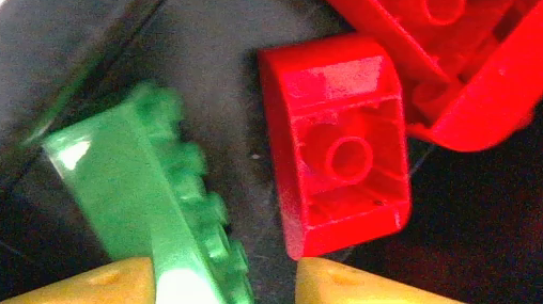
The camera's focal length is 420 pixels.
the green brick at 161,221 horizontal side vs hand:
left
